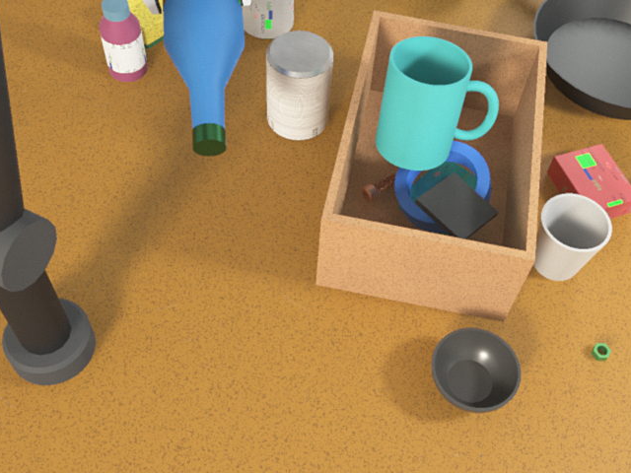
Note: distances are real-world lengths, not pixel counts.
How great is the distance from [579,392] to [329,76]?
42.8 centimetres

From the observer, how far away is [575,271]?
82.2 centimetres

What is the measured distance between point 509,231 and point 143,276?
390 millimetres

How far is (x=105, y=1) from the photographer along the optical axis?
2.976 ft

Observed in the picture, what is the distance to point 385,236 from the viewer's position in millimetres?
726

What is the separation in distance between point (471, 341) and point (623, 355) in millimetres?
163

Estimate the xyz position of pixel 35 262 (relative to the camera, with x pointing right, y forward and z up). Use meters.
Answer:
(-0.216, 0.616, -0.020)

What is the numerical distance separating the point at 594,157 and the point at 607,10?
0.29m

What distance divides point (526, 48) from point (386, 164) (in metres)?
0.20

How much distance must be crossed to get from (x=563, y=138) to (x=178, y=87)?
48.0 centimetres

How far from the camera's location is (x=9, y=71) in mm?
976

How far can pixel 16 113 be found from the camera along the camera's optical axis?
3.080 ft

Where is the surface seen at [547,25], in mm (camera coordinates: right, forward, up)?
(313, 1043, 285)

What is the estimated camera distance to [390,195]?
89.1cm

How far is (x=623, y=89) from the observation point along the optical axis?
3.292ft

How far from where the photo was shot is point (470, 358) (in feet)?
2.55

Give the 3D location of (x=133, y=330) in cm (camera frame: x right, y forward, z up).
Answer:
(-18.1, 78.7, -9.4)

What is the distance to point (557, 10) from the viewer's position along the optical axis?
1052 millimetres
